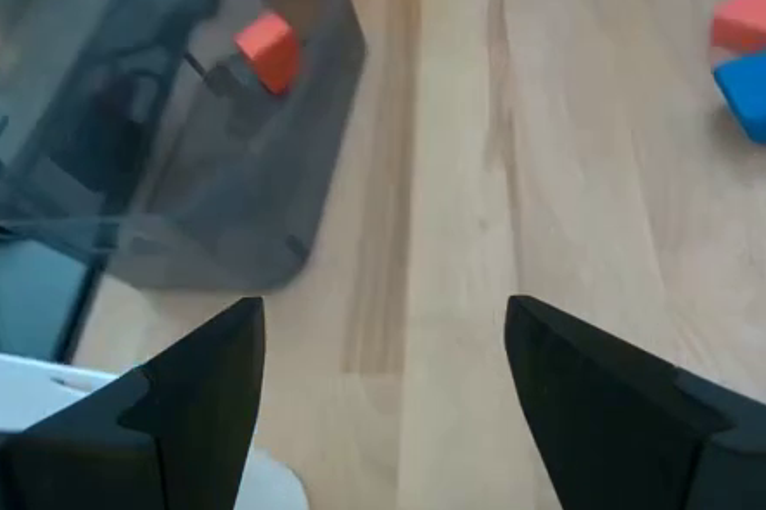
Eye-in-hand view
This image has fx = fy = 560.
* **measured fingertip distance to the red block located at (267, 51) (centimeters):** 24.1
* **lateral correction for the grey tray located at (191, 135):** left
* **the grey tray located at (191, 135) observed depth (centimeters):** 35.9
